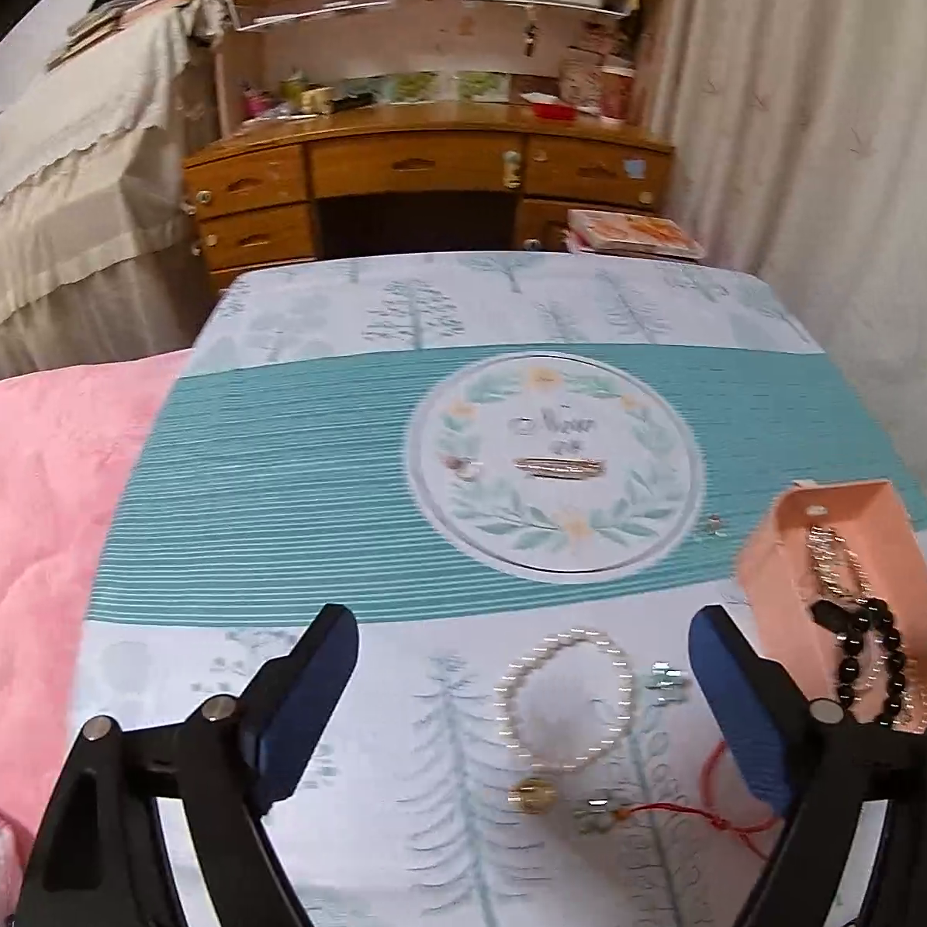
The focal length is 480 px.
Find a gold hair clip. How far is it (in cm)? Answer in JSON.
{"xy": [560, 468], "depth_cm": 30.9}
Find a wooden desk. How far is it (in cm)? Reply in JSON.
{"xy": [428, 177], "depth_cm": 90.6}
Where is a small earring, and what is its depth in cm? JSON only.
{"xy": [713, 526], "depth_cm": 28.9}
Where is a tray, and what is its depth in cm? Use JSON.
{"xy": [901, 534], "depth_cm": 24.8}
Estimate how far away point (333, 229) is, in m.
0.990
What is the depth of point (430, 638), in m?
0.233
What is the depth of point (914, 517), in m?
0.308
